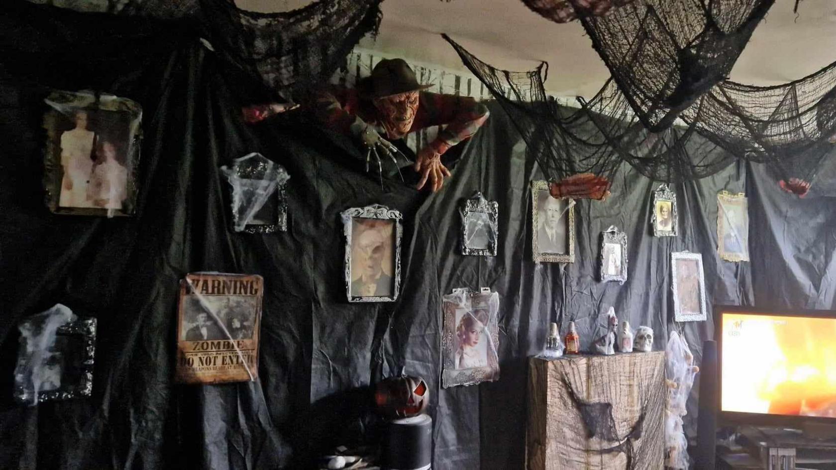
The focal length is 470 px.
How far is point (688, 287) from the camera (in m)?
2.455
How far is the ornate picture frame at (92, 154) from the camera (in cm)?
130.5
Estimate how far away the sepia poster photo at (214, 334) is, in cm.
145.9
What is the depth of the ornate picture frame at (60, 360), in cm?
128.1
